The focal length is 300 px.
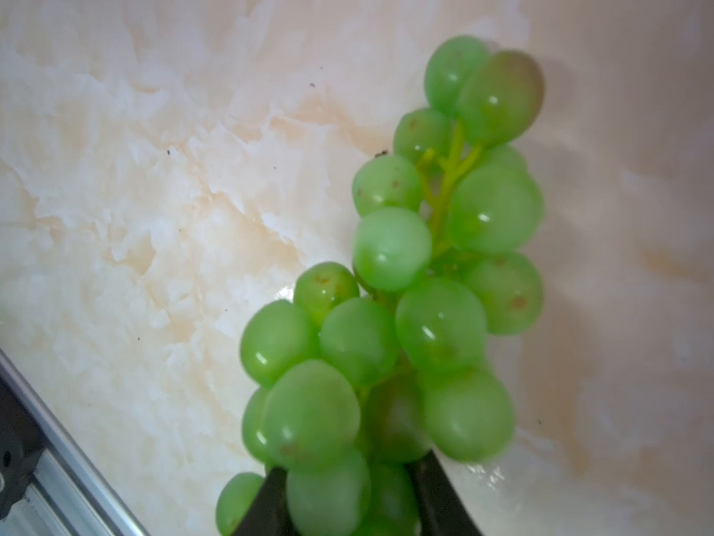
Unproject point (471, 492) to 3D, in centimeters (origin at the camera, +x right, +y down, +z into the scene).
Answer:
(4.0, 7.4, 10.5)

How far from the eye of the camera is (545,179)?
0.299 feet

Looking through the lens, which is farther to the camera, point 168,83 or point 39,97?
point 39,97

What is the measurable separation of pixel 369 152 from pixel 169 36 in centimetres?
10.2

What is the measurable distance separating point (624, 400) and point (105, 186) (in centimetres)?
22.3

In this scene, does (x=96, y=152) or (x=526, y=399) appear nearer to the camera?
(x=526, y=399)

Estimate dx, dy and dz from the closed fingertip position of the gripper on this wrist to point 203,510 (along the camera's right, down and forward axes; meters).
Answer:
(-0.072, 0.059, 0.049)

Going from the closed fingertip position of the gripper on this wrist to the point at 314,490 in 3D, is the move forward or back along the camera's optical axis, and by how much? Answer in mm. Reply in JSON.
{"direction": "back", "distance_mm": 38}

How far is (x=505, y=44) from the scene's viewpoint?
9.2cm

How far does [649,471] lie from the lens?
0.294 feet

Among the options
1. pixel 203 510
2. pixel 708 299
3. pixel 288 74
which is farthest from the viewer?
pixel 203 510

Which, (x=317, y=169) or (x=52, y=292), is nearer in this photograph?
(x=317, y=169)

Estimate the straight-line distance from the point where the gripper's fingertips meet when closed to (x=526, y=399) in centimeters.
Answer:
5.8

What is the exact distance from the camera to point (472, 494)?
10.5cm

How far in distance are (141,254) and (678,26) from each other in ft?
0.67

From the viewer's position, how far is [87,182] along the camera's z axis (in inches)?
5.84

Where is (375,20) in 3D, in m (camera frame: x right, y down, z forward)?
(0.006, -0.078, 0.102)

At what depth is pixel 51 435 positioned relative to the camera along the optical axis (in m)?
0.17

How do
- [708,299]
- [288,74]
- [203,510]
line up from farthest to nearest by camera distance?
[203,510] > [288,74] > [708,299]

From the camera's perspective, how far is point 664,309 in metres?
0.09

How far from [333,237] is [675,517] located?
0.433ft

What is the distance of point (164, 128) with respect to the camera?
0.432 ft

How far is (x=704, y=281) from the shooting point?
0.270 ft

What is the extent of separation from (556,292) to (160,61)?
177 mm

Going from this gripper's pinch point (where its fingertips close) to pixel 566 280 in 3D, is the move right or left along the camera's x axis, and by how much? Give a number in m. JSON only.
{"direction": "right", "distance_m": 0.066}

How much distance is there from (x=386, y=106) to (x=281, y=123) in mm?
41

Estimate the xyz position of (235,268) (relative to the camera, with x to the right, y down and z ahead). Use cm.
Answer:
(-5.2, 0.0, 12.7)
